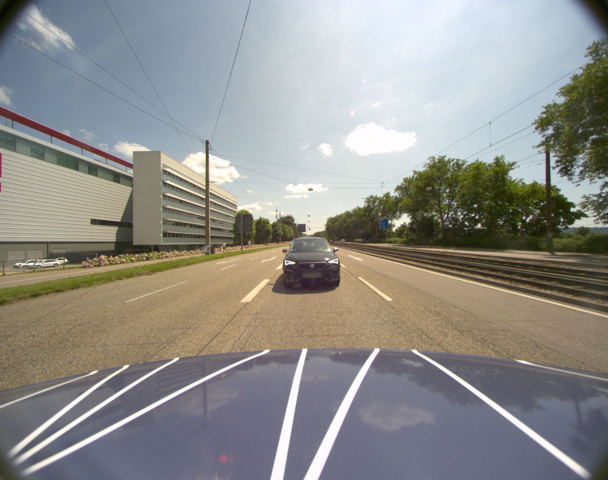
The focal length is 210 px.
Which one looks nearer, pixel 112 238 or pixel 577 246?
pixel 577 246

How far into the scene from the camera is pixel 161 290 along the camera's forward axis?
763 centimetres

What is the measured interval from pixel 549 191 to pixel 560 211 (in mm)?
7020

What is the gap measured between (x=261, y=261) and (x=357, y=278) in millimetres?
9872

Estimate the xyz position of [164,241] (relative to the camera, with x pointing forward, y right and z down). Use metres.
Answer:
(57.21, -37.76, -0.27)

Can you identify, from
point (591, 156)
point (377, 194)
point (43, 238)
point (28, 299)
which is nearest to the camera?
point (28, 299)

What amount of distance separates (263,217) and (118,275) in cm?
4863

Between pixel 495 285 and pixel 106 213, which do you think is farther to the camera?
pixel 106 213

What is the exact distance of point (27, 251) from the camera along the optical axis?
1674 inches

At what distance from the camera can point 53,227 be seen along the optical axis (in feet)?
153

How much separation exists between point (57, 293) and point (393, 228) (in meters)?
80.5

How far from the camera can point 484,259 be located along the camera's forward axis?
49.7 ft

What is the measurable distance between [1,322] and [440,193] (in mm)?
45212

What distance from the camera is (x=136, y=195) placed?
56.4 meters

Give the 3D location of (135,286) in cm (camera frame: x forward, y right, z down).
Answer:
(846, -671, 176)

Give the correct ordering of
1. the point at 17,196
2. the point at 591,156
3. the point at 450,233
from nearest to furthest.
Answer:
the point at 591,156 < the point at 450,233 < the point at 17,196

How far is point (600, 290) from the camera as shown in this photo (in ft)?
20.2

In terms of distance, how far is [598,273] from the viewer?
30.0 ft

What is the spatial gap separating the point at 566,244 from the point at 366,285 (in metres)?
26.9

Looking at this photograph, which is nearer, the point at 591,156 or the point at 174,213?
the point at 591,156

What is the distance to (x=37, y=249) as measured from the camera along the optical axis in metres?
44.1

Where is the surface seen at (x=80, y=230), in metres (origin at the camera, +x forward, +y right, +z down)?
(52.02, -54.79, -2.88)

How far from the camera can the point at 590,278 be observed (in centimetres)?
867
